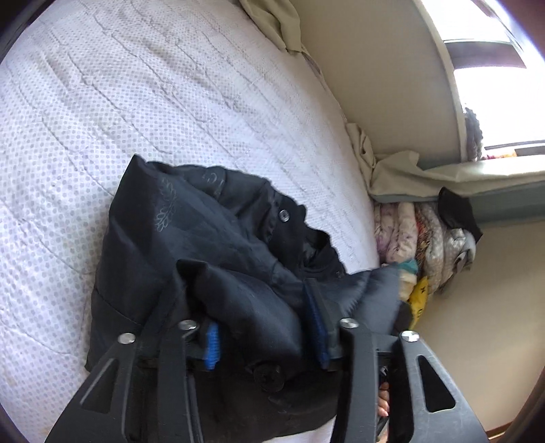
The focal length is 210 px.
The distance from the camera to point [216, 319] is 0.082 m.
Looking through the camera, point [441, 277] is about 0.717 m away.
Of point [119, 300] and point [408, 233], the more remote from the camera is point [408, 233].
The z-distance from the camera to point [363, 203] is 0.704 m.
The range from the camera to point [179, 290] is 0.085 m.
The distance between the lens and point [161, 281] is 0.100 m.
